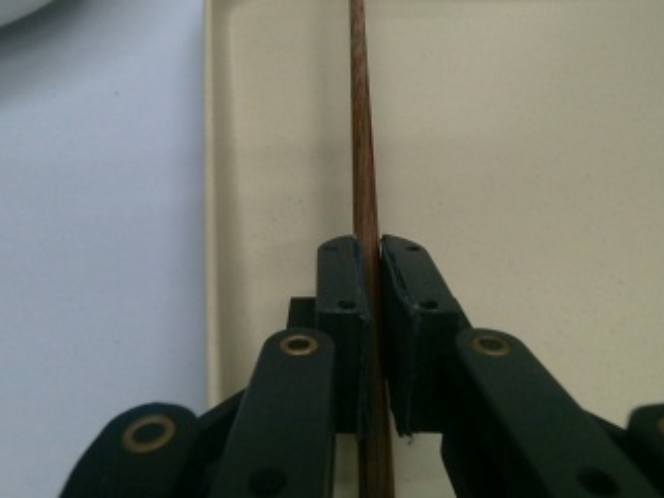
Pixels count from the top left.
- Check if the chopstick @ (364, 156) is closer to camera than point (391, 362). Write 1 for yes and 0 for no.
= 0
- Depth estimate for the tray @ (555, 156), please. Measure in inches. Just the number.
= 5.9
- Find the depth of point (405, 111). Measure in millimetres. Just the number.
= 156
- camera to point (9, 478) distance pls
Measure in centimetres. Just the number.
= 9.0
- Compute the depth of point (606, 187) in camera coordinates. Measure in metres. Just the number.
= 0.146
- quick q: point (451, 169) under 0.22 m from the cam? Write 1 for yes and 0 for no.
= 1
